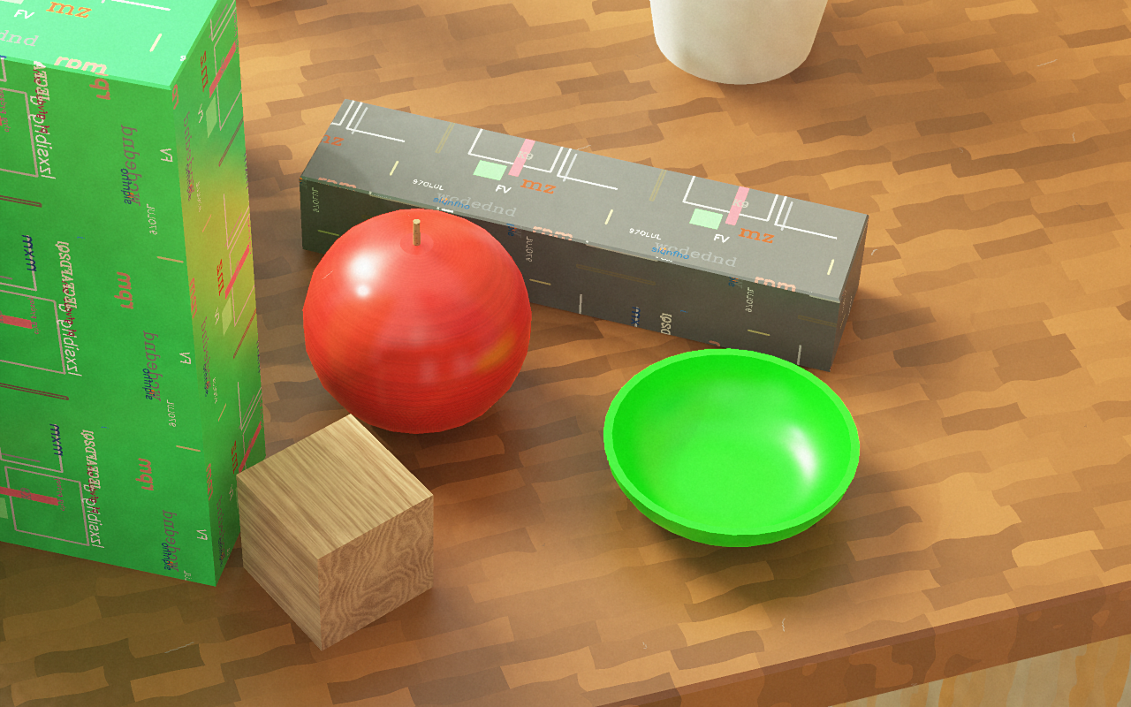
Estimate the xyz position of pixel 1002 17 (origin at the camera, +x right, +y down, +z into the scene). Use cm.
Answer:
(18.6, -14.3, 114.5)

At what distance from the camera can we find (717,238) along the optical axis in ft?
3.23

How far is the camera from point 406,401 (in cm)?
91.9

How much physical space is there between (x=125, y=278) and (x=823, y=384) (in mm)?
265

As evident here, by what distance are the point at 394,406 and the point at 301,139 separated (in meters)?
0.19

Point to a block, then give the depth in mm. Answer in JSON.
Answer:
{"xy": [336, 530], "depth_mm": 864}

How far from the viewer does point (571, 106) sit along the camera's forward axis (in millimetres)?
1093

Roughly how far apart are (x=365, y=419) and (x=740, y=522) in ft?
0.44

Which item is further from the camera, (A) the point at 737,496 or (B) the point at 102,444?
(A) the point at 737,496

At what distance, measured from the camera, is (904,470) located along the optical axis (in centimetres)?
95.5

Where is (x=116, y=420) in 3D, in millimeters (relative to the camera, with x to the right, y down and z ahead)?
(-144, 21, 858)

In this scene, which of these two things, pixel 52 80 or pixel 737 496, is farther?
pixel 737 496

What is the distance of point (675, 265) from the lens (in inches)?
38.35

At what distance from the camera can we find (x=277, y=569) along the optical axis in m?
0.89

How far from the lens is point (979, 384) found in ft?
3.24

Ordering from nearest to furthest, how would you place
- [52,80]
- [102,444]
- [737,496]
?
[52,80]
[102,444]
[737,496]

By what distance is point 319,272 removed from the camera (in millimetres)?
933

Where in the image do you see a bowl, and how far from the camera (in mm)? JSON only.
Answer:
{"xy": [731, 446], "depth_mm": 955}

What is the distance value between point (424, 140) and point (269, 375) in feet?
0.36
